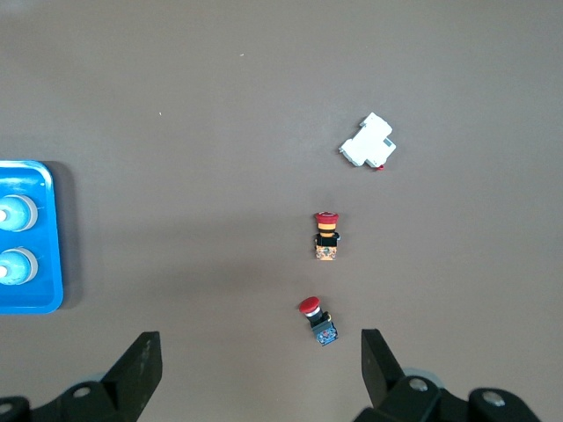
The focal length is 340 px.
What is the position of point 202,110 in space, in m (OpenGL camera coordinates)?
(-0.135, 0.171, -0.568)

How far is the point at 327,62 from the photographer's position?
555 millimetres

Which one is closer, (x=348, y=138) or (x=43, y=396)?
(x=348, y=138)

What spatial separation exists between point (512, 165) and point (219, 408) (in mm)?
673

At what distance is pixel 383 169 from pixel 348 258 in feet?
0.54

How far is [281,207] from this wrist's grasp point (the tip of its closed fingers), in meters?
0.42

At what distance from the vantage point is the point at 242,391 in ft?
2.04

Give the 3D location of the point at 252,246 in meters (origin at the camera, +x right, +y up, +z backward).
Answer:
(-0.055, -0.059, -0.591)

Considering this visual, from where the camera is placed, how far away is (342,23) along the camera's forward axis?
21.54 inches

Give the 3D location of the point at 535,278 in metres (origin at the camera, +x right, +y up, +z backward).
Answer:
(0.437, -0.115, -0.586)

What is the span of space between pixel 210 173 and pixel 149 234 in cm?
15.2

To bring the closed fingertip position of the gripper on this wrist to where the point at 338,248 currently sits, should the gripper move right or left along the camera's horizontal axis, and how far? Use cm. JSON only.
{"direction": "right", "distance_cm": 10.5}

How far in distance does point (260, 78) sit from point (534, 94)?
44.9 cm

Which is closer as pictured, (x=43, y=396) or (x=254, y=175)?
(x=254, y=175)

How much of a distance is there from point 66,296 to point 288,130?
49.7 cm

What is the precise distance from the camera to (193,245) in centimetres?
59.3

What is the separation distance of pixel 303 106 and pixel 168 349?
0.49 metres

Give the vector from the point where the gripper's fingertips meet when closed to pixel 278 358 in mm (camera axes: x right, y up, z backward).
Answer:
(1, -204, -450)

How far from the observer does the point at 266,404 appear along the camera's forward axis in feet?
2.05

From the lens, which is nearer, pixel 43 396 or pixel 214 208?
pixel 214 208

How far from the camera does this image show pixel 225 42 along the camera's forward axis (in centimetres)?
55.5

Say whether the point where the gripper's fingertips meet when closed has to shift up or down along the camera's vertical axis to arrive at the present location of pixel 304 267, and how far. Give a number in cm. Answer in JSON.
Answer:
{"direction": "down", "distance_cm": 3.7}

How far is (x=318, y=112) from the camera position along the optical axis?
56.4 centimetres

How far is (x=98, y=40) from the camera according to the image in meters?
0.56

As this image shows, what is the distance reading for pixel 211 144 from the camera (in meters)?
0.57
